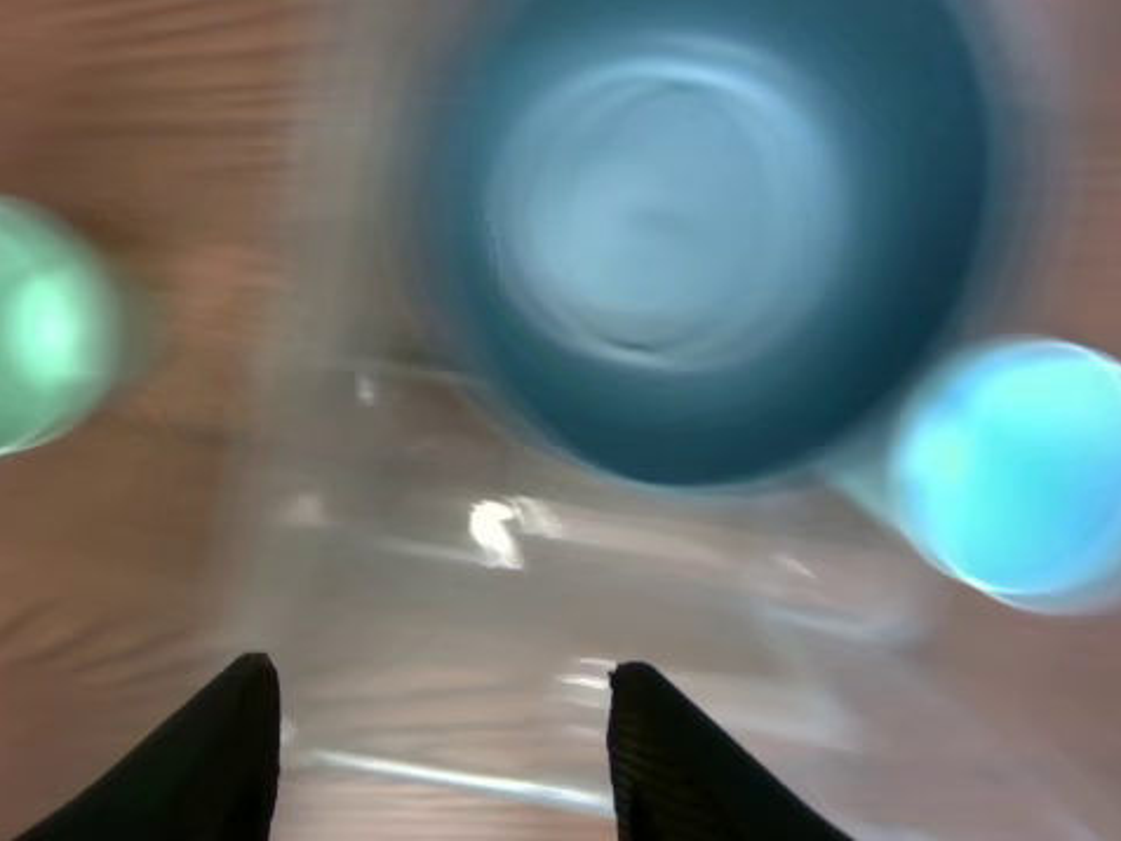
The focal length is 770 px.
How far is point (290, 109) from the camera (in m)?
0.29
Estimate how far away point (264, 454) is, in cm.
31.7
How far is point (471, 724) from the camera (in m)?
0.34
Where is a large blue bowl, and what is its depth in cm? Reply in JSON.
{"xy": [717, 160], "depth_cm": 28.1}
